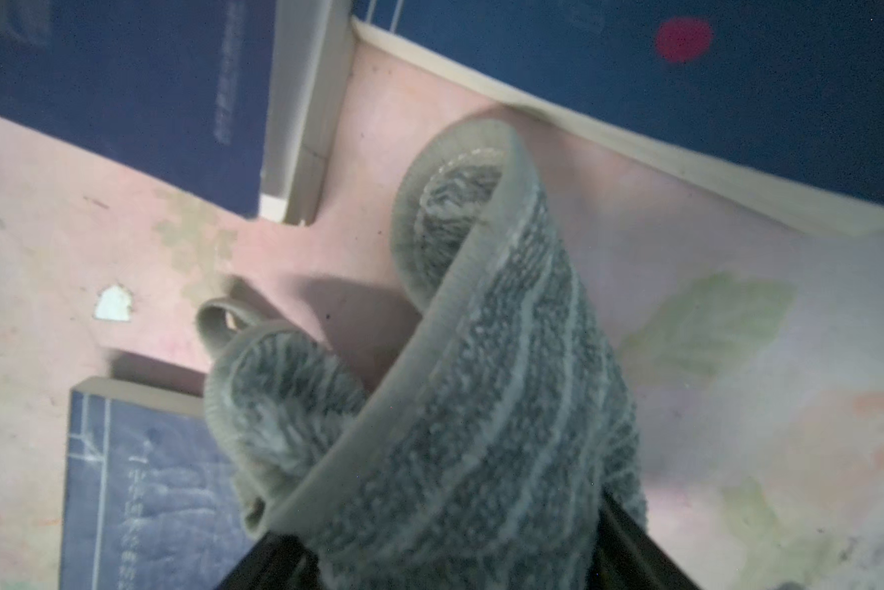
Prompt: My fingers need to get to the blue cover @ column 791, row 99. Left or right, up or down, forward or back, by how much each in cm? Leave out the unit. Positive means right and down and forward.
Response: (7.3, -9.1, 1.7)

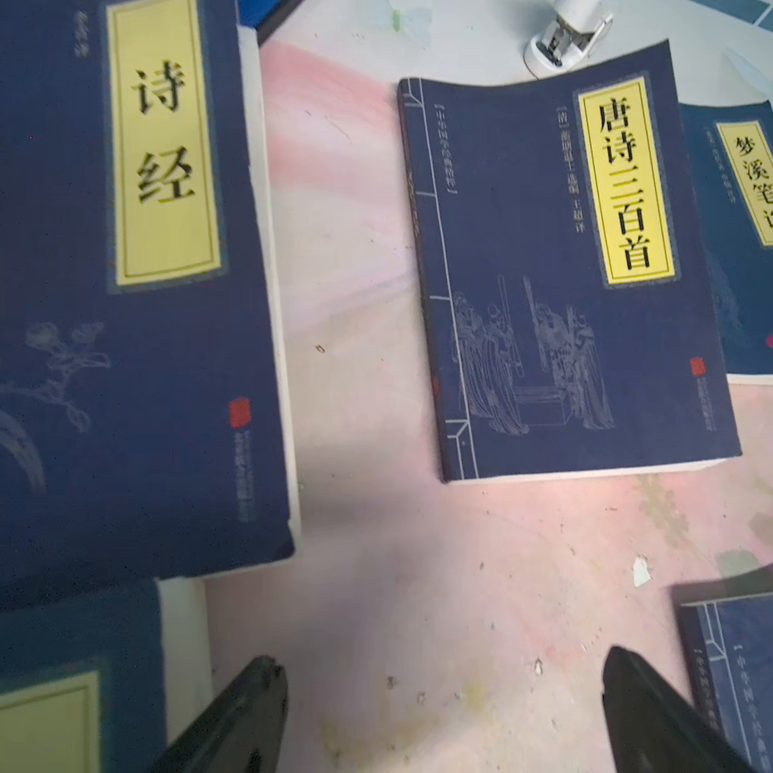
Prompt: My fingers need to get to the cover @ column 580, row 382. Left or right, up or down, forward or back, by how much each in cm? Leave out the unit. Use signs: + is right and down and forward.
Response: (5.5, -1.9, 10.0)

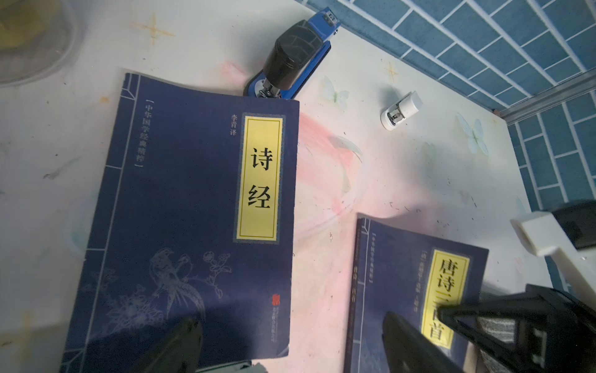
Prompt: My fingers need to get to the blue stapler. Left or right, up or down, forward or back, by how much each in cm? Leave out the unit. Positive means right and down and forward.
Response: (0.9, -11.5, 14.0)

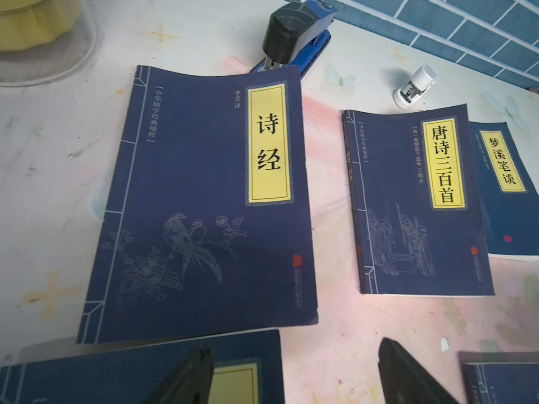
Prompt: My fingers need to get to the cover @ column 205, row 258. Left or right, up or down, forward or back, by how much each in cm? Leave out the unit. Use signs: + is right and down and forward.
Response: (-5.7, 0.0, 5.5)

